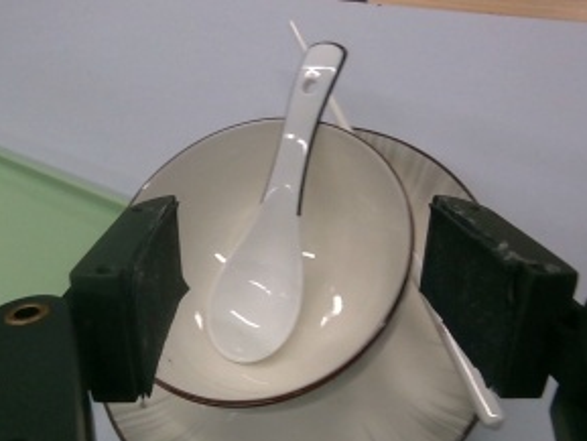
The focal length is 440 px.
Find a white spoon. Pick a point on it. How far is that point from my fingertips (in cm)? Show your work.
Where the fingertips would meet: at (314, 269), depth: about 11.2 cm
White spoon: at (254, 305), depth: about 18.8 cm
Forward = object depth - fingertip depth = 18.8 - 11.2 = 7.6 cm
Right of the fingertips: about -1.9 cm
Down from the fingertips: about 2.0 cm
Total distance = sqrt(forward^2 + right^2 + down^2) = sqrt(7.6^2 + (-1.9)^2 + 2.0^2) = 8.1 cm
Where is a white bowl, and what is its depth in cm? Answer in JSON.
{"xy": [356, 218], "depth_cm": 18.0}
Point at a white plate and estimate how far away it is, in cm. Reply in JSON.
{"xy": [364, 431], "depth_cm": 17.5}
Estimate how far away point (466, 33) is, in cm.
27.9
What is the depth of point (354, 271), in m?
0.18
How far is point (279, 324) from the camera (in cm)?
18.3
